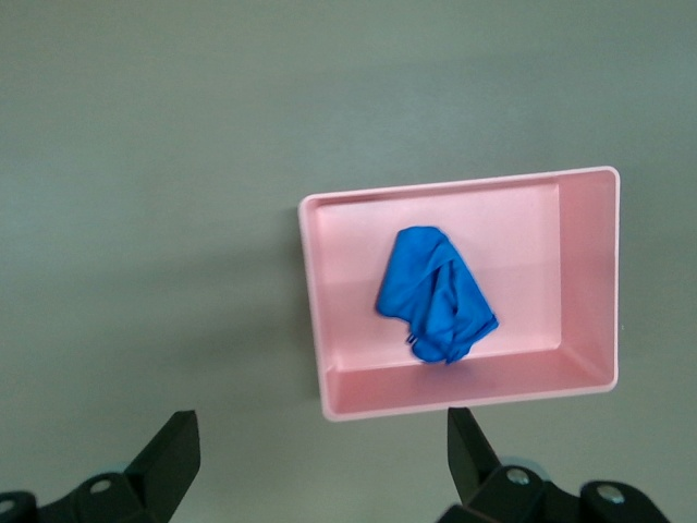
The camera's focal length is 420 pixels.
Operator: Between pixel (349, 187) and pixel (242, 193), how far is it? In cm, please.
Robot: About 12.8 cm apart.
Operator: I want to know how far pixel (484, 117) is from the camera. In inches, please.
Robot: 19.5 in, roughly.
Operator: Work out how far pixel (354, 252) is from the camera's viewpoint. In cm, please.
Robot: It's roughly 52.2 cm from the lens.
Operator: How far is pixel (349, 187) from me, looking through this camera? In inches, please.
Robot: About 20.0 in from the camera.
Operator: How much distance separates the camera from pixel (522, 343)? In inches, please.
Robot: Roughly 21.6 in from the viewpoint.
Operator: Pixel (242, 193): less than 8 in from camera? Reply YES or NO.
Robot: NO
